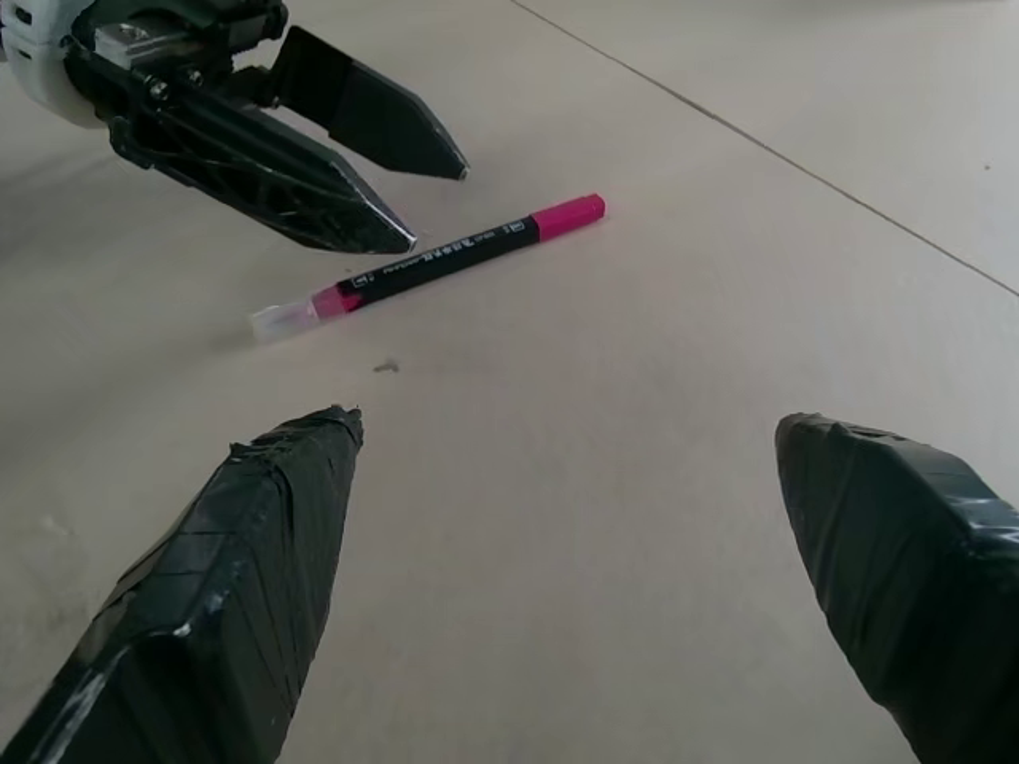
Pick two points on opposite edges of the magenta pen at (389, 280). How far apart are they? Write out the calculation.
Actual span ~ 14.7 cm
Edges: (255, 330), (603, 202)
Span in the image = sqrt((603 - 255)**2 + (330 - 202)**2) = 371 px
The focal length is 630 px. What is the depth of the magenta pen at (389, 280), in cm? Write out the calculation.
Distance from the camera = focal length * actual span / span in the image = 630 * 14.7 / 371 = 25.0 cm
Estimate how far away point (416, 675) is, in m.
0.151
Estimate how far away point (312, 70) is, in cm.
21.3
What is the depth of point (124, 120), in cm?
16.6
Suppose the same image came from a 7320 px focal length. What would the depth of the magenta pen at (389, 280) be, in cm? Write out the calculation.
Distance from the camera = focal length * actual span / span in the image = 7320 * 14.7 / 371 = 290.0 cm
